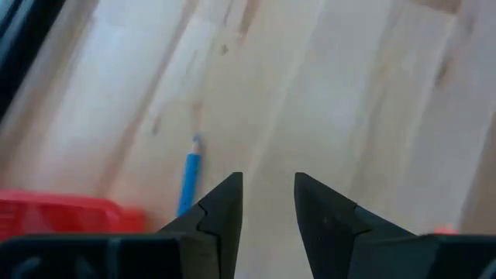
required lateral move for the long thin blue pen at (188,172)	Left.
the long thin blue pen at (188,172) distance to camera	17.1 centimetres.
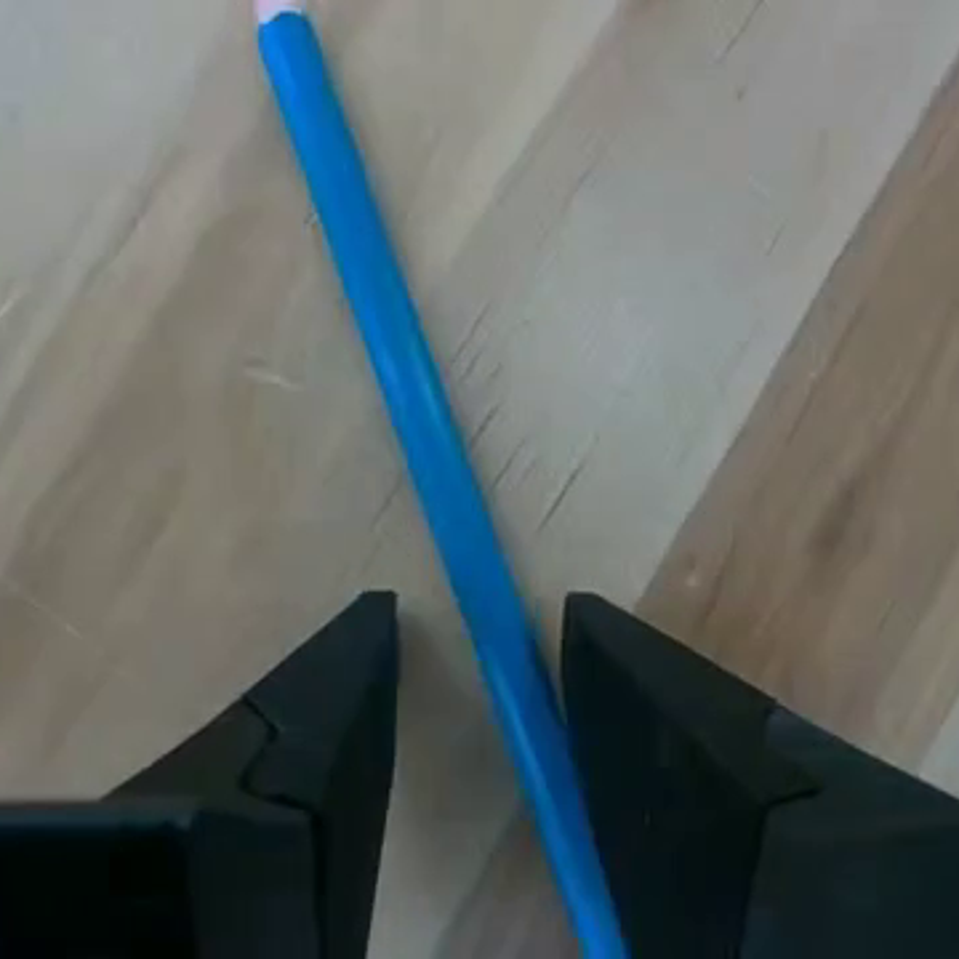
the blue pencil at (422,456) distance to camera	10.7 centimetres.
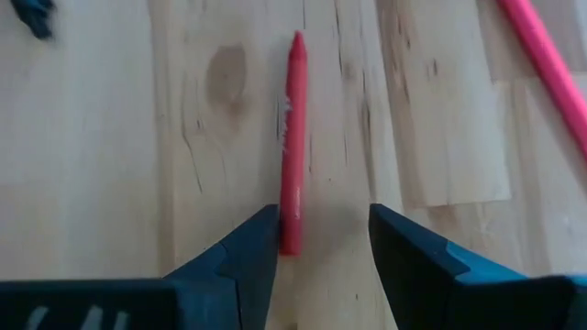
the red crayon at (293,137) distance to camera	11.5 centimetres.
